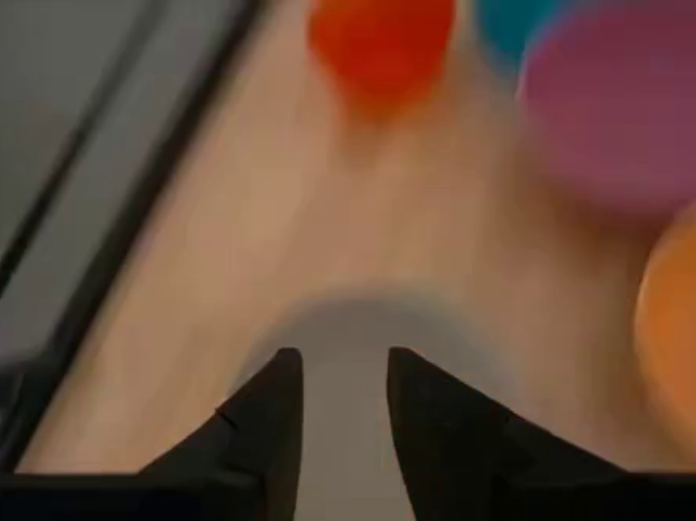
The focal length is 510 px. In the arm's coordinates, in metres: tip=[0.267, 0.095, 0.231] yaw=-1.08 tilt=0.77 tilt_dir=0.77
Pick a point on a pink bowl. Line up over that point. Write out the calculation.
Pink bowl: pixel (659, 86)
Where the gripper would land: (419, 448)
Error right in the picture ≈ 0.181 m
Error up in the picture ≈ 0.225 m
Picture right, in the arm's axes = (cos(yaw), sin(yaw)) = (cos(-1.08), sin(-1.08)) = (0.471, -0.882)
Picture up, in the arm's axes = (-sin(yaw), cos(yaw)) = (0.882, 0.471)
Move = error right · picture right + error up · picture up = 0.181 · (0.471, -0.882) + 0.225 · (0.882, 0.471) = (0.284, -0.054) m
Target = tip + move = (0.267, 0.095) + (0.284, -0.054) = (0.551, 0.041) m
Distance to move = √(0.284² + (-0.054)²) = 0.289 m
Lined up already (within 0.02 m)? 0.289 ≥ 0.02, so no
